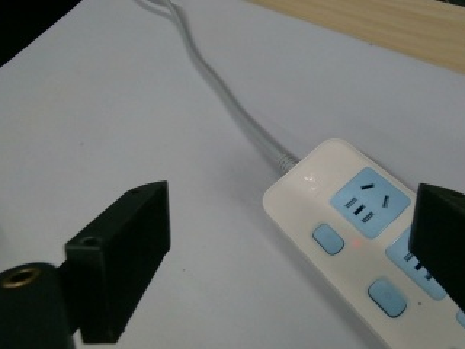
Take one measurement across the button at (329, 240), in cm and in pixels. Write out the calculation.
Real span: about 1.9 cm
Edge pixels: (316, 227), (339, 251)
Span in the image = sqrt((339 - 316)^2 + (251 - 227)^2) = 33 px
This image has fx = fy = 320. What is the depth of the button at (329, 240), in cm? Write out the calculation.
Depth = focal length * real span / span in the image = 320 * 1.9 / 33 = 18.4 cm
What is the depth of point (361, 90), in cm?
25.7
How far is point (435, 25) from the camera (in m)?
0.299
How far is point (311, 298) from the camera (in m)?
0.194
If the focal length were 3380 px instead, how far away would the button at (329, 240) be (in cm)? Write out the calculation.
Depth = focal length * real span / span in the image = 3380 * 1.9 / 33 = 194.6 cm
